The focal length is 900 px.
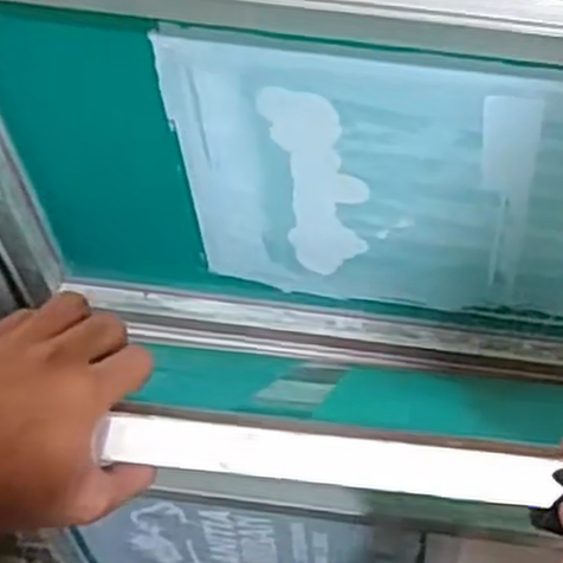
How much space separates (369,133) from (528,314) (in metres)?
0.285

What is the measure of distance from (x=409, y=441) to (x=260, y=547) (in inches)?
26.06

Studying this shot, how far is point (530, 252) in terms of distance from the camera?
78.7 cm

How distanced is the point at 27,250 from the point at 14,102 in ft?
1.027

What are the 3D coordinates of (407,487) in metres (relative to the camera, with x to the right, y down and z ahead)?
(0.067, 0.107, 0.480)

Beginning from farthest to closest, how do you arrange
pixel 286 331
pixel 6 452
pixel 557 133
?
pixel 286 331 → pixel 557 133 → pixel 6 452

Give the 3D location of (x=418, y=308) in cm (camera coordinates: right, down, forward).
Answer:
(13.6, 2.6, 89.3)

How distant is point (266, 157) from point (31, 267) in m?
0.301

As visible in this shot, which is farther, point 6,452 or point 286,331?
point 286,331

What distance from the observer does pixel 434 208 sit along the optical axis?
758 mm

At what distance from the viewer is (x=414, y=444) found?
479 millimetres

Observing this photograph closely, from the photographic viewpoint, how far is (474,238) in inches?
30.92

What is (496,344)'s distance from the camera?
2.950 feet

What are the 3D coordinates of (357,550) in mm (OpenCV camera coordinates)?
(87, 295, 1029)

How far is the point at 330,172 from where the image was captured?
0.742 m

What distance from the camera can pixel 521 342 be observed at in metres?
0.891

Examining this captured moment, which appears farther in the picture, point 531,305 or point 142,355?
point 531,305

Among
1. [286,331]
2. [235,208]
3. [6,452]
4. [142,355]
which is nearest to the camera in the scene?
[6,452]

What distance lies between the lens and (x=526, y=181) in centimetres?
70.6

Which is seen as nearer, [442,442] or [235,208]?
[442,442]

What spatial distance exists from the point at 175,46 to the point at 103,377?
10.94 inches

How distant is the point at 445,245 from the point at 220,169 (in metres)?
0.210

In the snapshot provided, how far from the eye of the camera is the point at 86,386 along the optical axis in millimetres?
486
